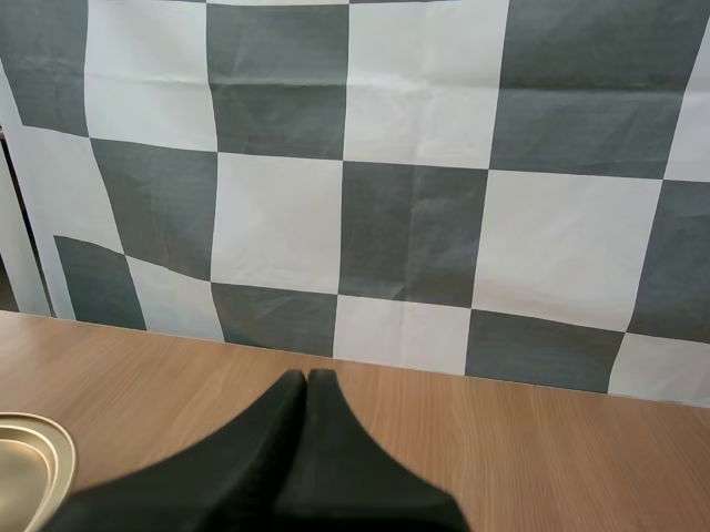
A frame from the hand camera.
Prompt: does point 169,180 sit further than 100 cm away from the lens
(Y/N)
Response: N

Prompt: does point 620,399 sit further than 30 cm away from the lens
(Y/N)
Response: Y

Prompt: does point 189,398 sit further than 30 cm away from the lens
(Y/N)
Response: Y

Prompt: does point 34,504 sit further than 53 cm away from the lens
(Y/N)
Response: N

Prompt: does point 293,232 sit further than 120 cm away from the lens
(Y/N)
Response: N

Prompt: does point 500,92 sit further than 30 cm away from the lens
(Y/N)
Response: Y

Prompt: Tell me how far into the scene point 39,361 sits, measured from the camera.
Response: Its depth is about 50.5 cm.

